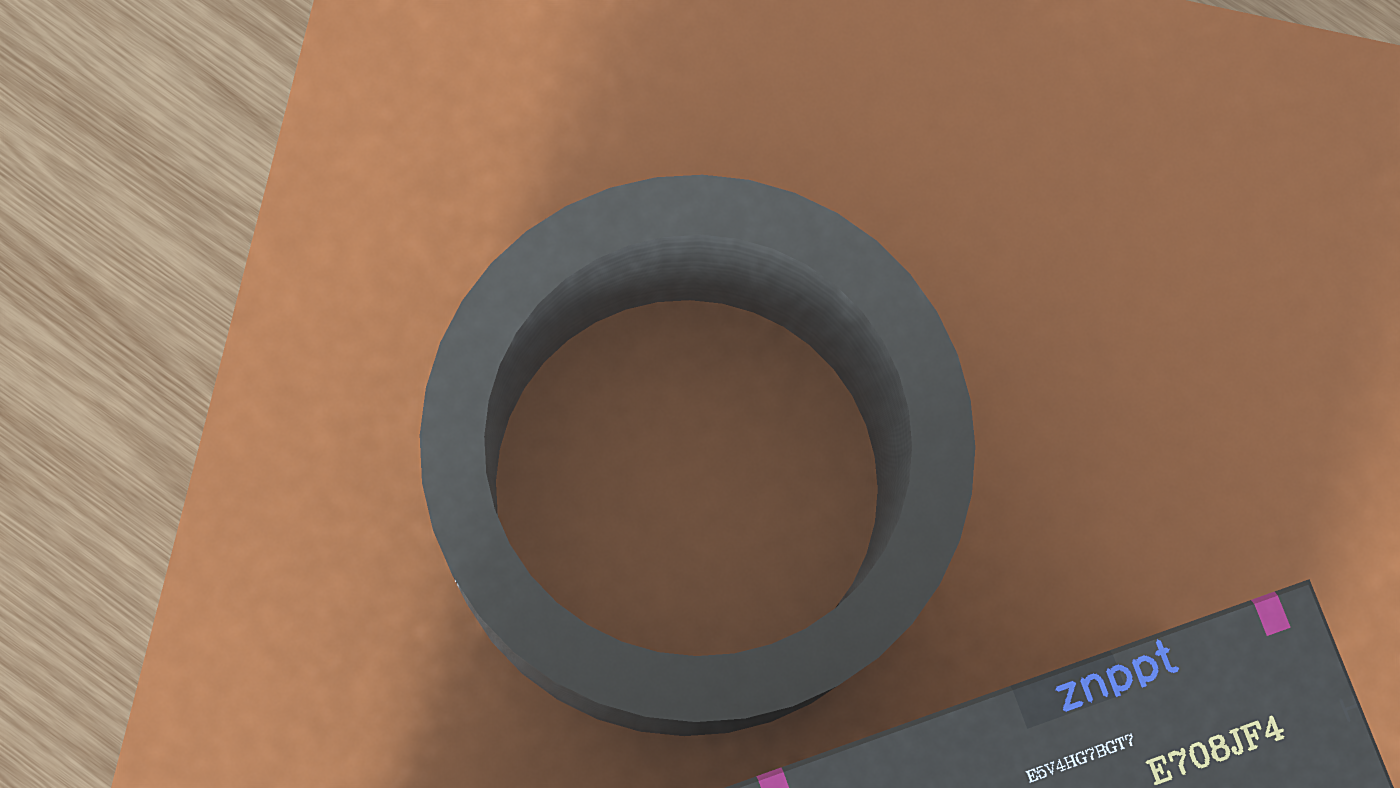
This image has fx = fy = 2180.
Given 200 mm, is point <322, 693> nearer the camera than that?
No
Give the depth of point <463, 776> relative to the camera. [millimetres] Roughly is fine. Leave out the unit.
419
I want to know how far point <772, 271> is from the camera. [millimetres] Roughly is fine. Leave out the unit.
408
